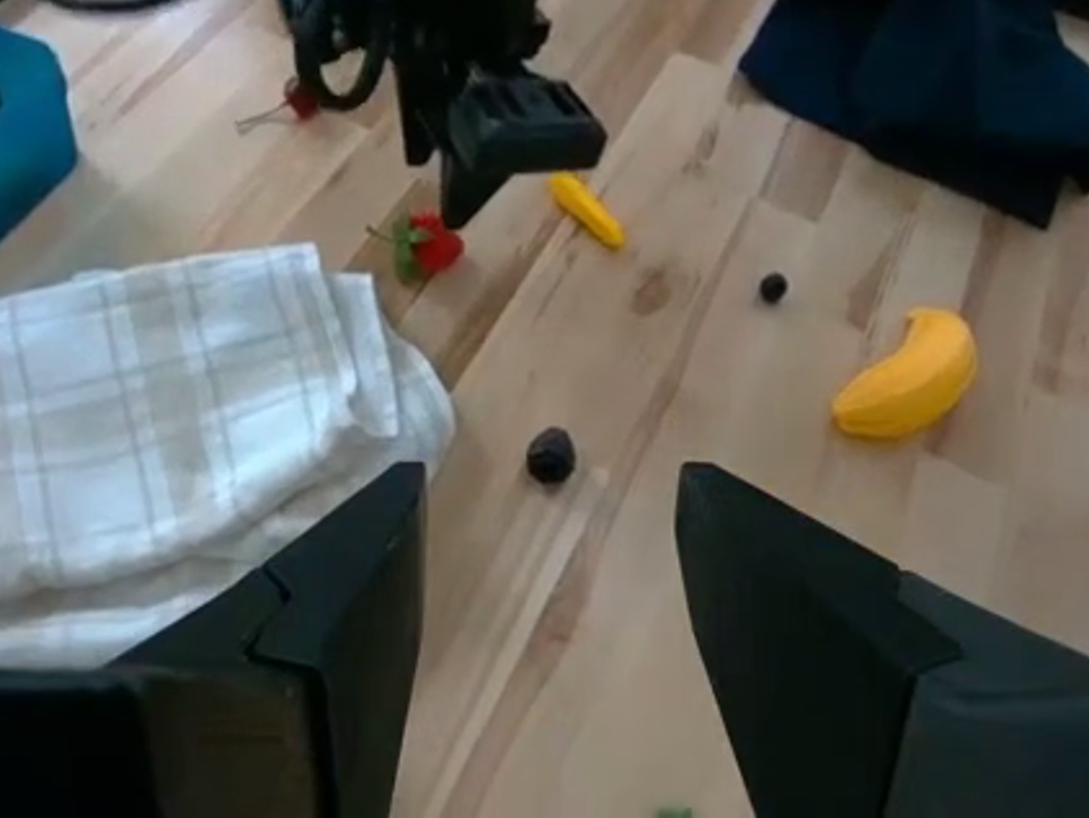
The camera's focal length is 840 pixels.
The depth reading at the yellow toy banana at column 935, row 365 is sixteen inches.
